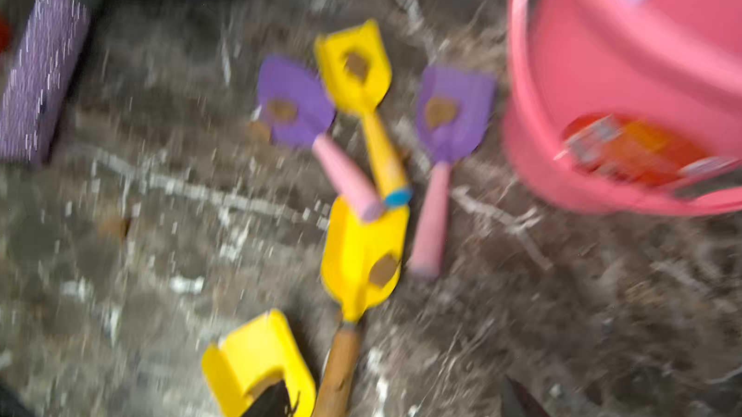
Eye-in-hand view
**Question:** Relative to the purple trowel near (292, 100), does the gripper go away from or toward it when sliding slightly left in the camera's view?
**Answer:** toward

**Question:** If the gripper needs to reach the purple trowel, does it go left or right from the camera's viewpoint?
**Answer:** left

